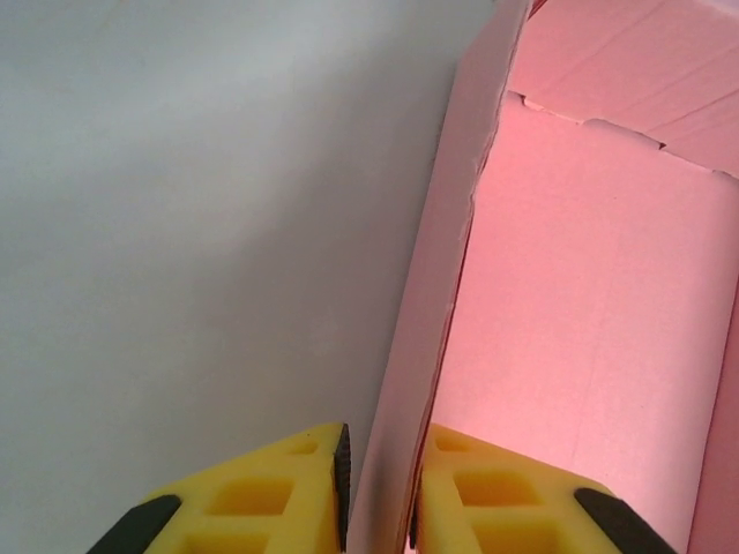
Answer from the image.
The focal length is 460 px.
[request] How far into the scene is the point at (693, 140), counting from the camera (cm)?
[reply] 11.7cm from the camera.
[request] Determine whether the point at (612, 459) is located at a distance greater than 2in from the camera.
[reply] yes
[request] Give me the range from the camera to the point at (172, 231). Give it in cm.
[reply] Maybe 9.9cm.
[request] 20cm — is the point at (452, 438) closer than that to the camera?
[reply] yes
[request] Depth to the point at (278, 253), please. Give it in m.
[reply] Estimated at 0.104m.
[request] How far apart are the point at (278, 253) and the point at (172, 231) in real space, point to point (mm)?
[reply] About 23mm apart.
